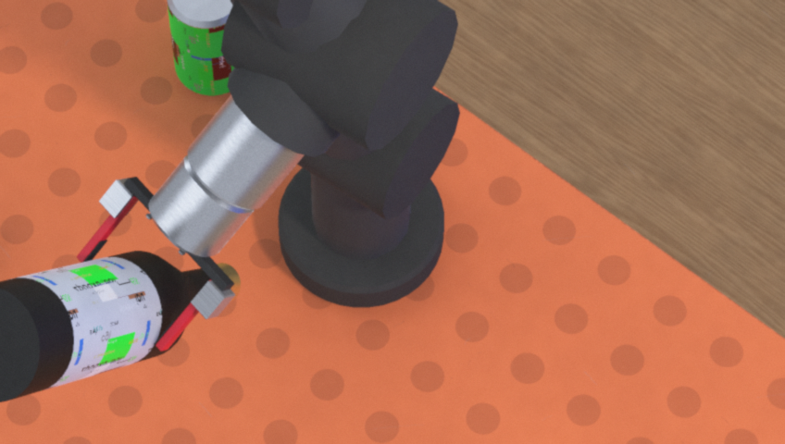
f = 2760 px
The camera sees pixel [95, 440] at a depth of 2.24m.
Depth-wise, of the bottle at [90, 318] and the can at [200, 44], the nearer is the bottle.
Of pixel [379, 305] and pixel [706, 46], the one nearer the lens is pixel [379, 305].
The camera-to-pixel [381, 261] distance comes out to 2.28m.
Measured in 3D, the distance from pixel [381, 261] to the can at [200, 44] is 0.24m.
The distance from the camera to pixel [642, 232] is 3.31m.
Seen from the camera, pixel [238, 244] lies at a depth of 2.33m.
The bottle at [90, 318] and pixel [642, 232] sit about 1.58m from each other.
